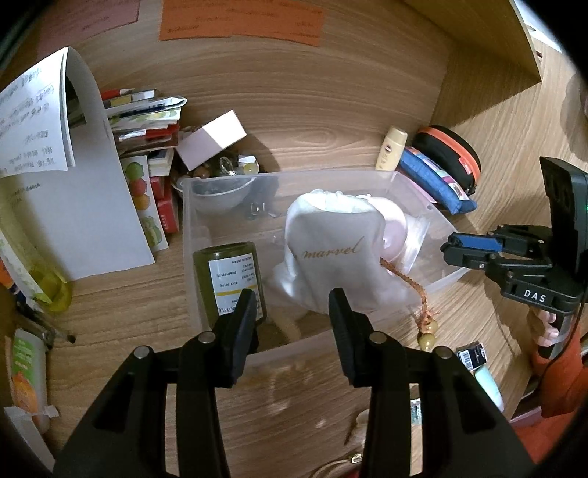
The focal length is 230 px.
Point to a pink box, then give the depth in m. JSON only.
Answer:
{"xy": [211, 143], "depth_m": 0.206}

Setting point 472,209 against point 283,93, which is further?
point 472,209

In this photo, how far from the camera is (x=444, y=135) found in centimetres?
33.1

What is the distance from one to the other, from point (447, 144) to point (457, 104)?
4.75 inches

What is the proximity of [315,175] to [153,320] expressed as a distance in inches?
8.29

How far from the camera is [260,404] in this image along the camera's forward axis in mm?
134

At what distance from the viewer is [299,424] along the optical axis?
0.126 metres

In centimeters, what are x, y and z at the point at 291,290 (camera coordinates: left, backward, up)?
(0.2, -16.3, -3.9)

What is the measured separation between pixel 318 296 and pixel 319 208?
5.7cm

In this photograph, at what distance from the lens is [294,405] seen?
0.137 metres

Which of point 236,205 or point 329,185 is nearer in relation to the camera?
point 236,205

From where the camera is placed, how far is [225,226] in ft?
0.772

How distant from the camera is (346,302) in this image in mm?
97

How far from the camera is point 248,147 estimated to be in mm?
303

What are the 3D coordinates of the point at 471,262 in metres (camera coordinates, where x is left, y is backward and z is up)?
(-0.151, -0.147, -0.021)

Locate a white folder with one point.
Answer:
(91, 206)

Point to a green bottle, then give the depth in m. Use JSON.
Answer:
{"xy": [229, 276], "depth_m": 0.122}

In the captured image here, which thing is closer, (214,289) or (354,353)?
(354,353)

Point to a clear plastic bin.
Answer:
(279, 353)

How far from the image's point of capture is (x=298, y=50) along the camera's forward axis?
0.222 metres

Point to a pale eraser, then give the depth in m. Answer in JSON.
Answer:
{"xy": [290, 331], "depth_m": 0.180}

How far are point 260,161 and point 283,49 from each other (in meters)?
0.173
